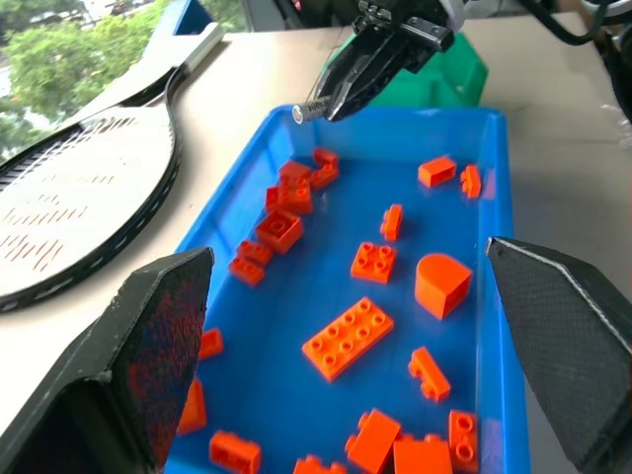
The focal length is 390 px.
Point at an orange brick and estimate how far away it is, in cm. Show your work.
Pixel: (356, 331)
Opposite edges: (315, 364), (380, 310)
Size in pixels = √((380 - 315)² + (364 - 310)²) = 85 px
Actual size ≈ 5.8 cm
Distance from the camera = focal length × actual size / size in pixels = 390 × 5.8 / 85 = 26.6 cm
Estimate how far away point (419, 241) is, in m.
0.316
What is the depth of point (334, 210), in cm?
35.5
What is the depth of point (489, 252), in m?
0.105
